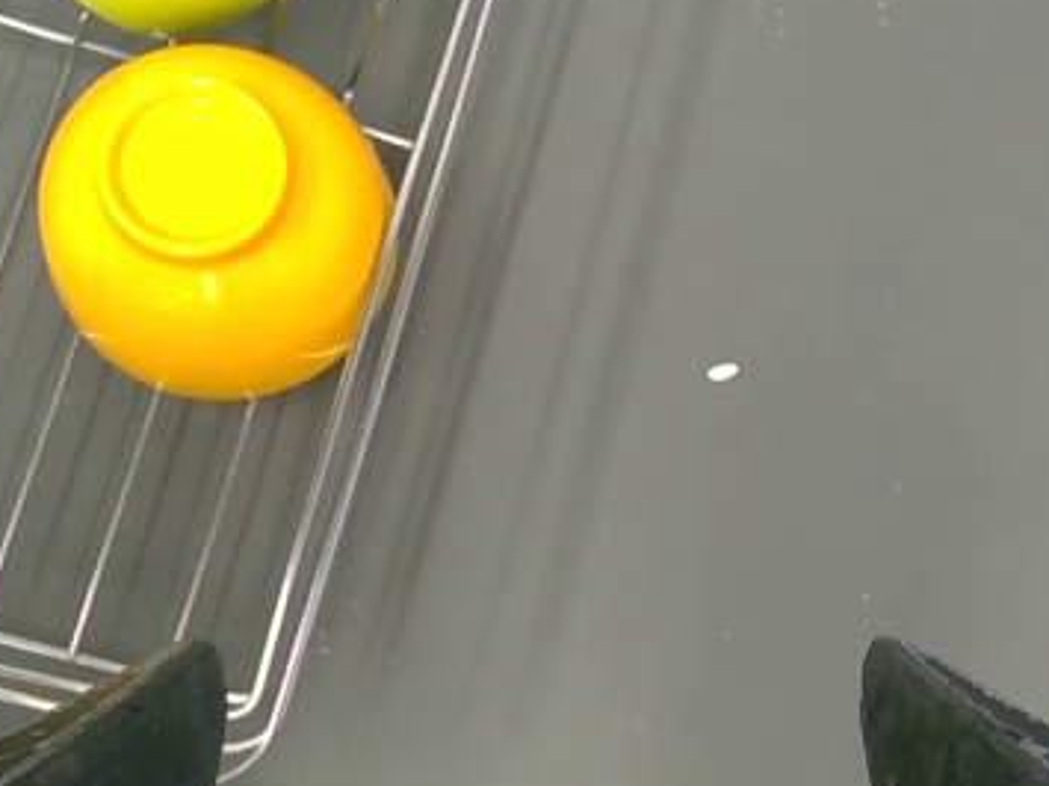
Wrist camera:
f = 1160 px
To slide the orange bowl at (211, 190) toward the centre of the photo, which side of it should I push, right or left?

left

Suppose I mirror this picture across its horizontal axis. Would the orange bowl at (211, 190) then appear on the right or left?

left

